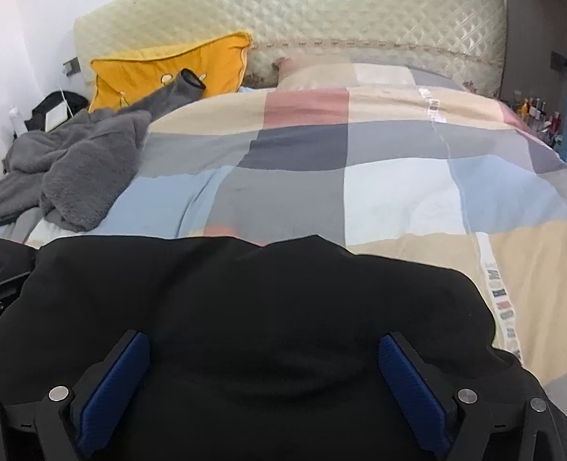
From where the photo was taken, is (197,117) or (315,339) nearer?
(315,339)

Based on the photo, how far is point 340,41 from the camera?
2.699 ft

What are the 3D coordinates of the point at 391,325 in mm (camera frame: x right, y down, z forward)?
(51, 43, 123)

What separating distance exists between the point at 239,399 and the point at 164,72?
1018 millimetres

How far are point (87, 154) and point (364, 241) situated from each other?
506mm

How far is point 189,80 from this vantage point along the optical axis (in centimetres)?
72.9

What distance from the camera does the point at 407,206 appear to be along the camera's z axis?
1.230ft

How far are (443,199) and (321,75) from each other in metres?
0.52

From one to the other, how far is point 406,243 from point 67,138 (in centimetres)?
82.1

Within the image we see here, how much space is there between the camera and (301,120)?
1.891 feet

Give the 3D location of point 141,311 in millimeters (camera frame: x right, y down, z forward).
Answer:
(-69, 39, 125)

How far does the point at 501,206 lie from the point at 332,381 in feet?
1.40

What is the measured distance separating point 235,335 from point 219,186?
0.36m

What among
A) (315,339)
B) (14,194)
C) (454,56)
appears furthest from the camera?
(454,56)

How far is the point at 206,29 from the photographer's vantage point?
82.8cm

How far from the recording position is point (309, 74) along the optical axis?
0.73m

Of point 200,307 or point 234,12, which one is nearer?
point 200,307

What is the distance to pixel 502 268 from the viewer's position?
0.961ft

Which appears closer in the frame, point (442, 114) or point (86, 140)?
point (86, 140)

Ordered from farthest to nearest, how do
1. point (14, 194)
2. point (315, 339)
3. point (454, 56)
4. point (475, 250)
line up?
point (454, 56), point (14, 194), point (475, 250), point (315, 339)

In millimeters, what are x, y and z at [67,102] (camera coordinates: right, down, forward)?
(-1024, -654, 1025)

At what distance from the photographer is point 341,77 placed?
690 mm

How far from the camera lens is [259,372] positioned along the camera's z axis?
0.11 m
